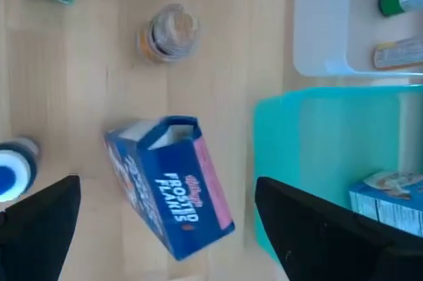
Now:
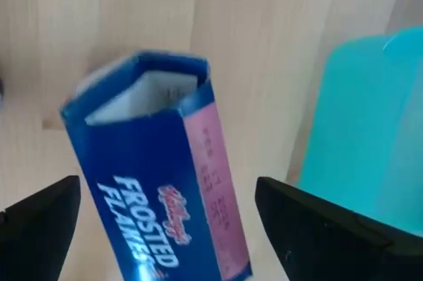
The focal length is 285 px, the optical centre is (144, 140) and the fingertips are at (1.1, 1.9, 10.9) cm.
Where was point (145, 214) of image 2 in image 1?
[180, 191]
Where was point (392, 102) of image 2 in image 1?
[292, 132]
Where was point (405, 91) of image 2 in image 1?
[296, 125]
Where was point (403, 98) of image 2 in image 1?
[296, 129]
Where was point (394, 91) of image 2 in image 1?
[291, 126]
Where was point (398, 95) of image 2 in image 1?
[294, 128]
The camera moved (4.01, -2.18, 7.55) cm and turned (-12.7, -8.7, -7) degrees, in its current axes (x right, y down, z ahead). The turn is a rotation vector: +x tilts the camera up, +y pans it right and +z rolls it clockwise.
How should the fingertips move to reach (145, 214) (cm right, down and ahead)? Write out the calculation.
Same point in image 1: (180, 191)
Lens distortion: small
With the camera's turn undone = (180, 191) rotated by (12.7, 8.7, 7) degrees = (221, 135)
Shift in y = 135 - 214 = -79 px
Pixels from centre = 135 - 140 = -5 px
Depth = (focal length * move down - pixels from centre * move ahead) / shift = (285 * (-2.18) - (-5) * 7.55) / (-79) = (-621.3 - (-37.75)) / (-79) = -583.55 / (-79) = 7.4 cm
Right of the camera = (x - centre x) * depth / focal length = (145 - 144) * 7.4 / 285 = 0.0 cm
Down from the camera = (y - centre y) * depth / focal length = (214 - 140) * 7.4 / 285 = 1.9 cm
Offset = (right, down, depth) - fingertips = (0.0, 1.9, 7.4) - (1.1, 1.9, 10.9) = (-1.1, 0.0, -3.5) cm
Between the fingers? maybe
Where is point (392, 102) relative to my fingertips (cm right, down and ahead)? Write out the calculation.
Same point in image 1: (292, 132)
Lens distortion: small, but the point shifts too little to triangulate reliably
Estimated depth: about 14.8 cm
Right of the camera: about 13.1 cm
Down from the camera: about -2.0 cm
Offset = (right, down, depth) - fingertips = (13.1, -2.0, 14.8) - (1.1, 1.9, 10.9) = (12.0, -3.9, 3.9) cm
Between the fingers? no
